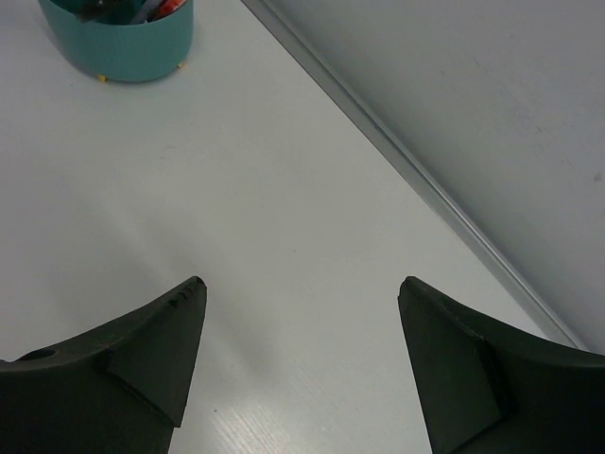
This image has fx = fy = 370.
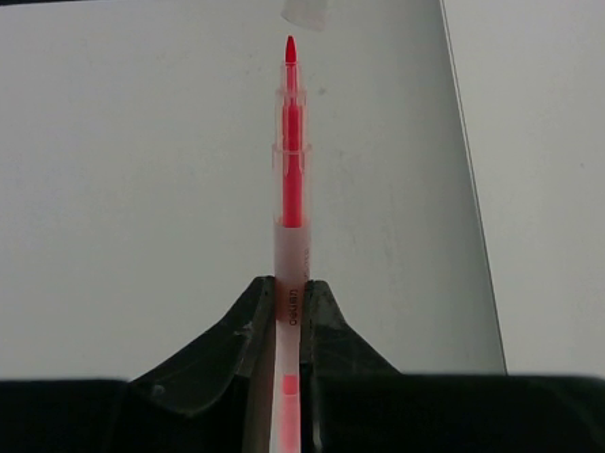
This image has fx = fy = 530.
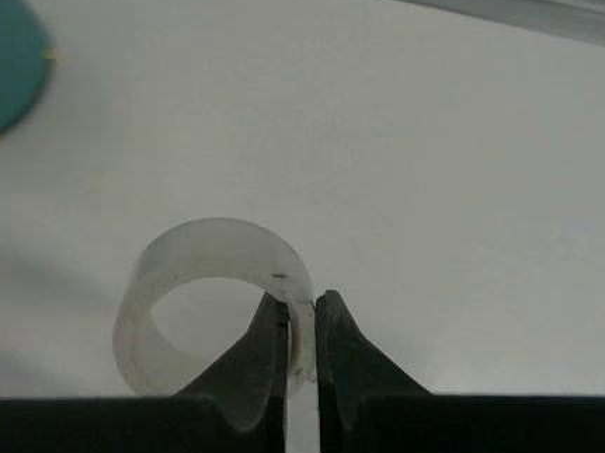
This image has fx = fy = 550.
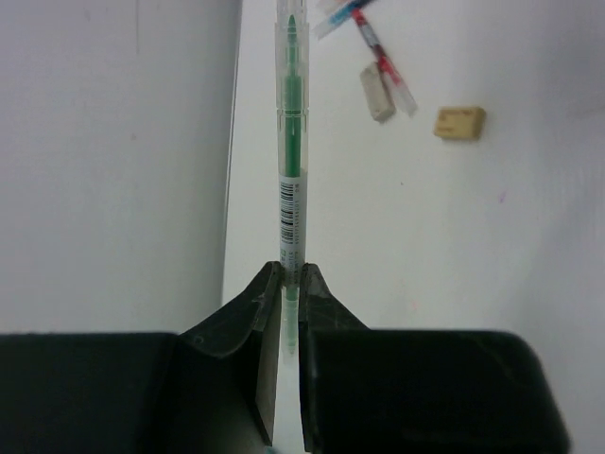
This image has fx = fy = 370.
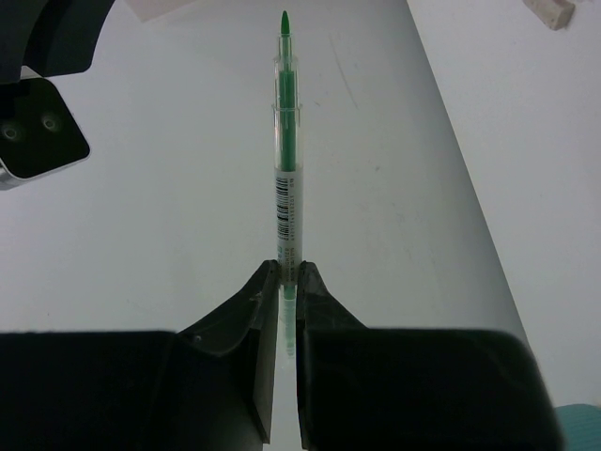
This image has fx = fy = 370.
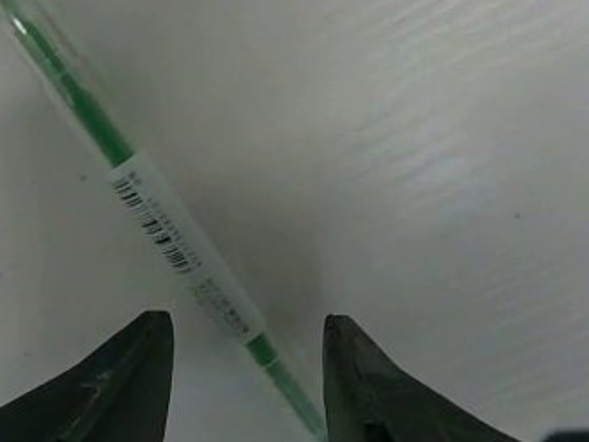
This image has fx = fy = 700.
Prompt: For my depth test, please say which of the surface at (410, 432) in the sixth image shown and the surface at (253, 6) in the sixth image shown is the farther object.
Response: Ranking the surface at (410, 432) in the sixth image shown and the surface at (253, 6) in the sixth image shown by depth, the farther comes out as the surface at (253, 6) in the sixth image shown.

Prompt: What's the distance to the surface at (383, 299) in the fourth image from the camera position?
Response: The surface at (383, 299) in the fourth image sits 13.1 in from the camera.

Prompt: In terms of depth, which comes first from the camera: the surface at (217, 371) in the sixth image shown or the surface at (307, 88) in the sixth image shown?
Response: Measured from the camera, the closer of the surface at (217, 371) in the sixth image shown and the surface at (307, 88) in the sixth image shown is the surface at (307, 88) in the sixth image shown.

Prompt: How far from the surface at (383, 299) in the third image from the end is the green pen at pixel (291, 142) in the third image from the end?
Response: The segment joining the green pen at pixel (291, 142) in the third image from the end and the surface at (383, 299) in the third image from the end has a length of 9.7 in.

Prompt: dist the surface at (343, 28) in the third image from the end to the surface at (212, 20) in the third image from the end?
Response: The segment joining the surface at (343, 28) in the third image from the end and the surface at (212, 20) in the third image from the end has a length of 13.9 in.

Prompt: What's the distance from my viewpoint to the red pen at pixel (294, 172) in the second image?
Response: In camera coordinates, the red pen at pixel (294, 172) in the second image has a depth of 5.1 in.

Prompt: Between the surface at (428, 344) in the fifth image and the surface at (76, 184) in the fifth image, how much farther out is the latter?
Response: The difference in camera distance, the surface at (76, 184) in the fifth image minus the surface at (428, 344) in the fifth image, is 29.6 in.

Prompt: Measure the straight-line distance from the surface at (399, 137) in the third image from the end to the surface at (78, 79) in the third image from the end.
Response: From the surface at (399, 137) in the third image from the end to the surface at (78, 79) in the third image from the end it is 19.0 in.

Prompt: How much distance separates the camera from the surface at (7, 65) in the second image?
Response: The scene depth at the surface at (7, 65) in the second image is 24.1 in.

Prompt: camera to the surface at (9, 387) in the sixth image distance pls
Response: The estimated depth of the surface at (9, 387) in the sixth image from the camera is 6.6 in.

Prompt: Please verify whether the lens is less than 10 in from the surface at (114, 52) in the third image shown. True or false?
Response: False

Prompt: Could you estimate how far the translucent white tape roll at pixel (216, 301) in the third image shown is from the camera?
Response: The distance between the camera and the translucent white tape roll at pixel (216, 301) in the third image shown comes out to 15.3 in.

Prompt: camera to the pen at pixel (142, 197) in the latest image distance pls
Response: The picture puts the pen at pixel (142, 197) in the latest image at a depth of 5.9 in.

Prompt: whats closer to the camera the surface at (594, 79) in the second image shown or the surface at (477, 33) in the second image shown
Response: Weighing the surface at (594, 79) in the second image shown against the surface at (477, 33) in the second image shown for camera distance, the nearer is the surface at (594, 79) in the second image shown.

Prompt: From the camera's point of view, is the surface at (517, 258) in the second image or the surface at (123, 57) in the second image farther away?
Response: Between the surface at (123, 57) in the second image and the surface at (517, 258) in the second image, the greater distance from the camera belongs to the surface at (123, 57) in the second image.

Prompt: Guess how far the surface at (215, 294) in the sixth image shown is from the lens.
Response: The z-distance from the camera to the surface at (215, 294) in the sixth image shown is 6.2 in.

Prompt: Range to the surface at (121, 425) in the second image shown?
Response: The distance between the camera and the surface at (121, 425) in the second image shown comes out to 1.6 in.

